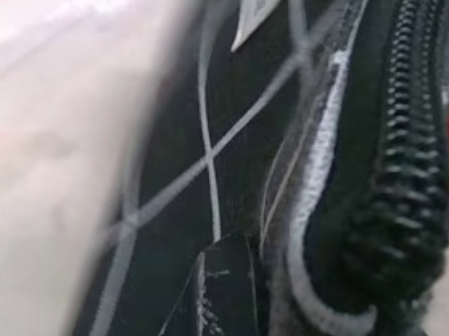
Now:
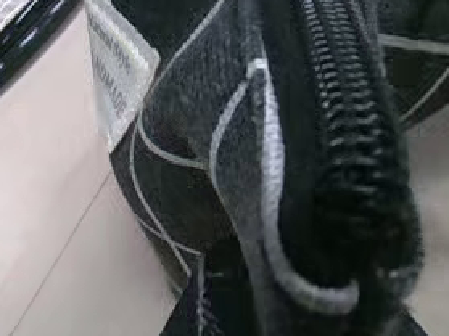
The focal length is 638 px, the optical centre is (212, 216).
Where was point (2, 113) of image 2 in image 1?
out of view
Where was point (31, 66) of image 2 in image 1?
out of view
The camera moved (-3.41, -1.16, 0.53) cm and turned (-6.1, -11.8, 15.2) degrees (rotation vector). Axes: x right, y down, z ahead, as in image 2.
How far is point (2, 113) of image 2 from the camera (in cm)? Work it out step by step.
Same point in image 1: out of view, so can't triangulate
Depth by eye ≈ 33.2 cm
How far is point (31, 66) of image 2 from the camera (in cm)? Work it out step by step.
Same point in image 1: out of view, so can't triangulate
Depth by eye ≈ 35.3 cm
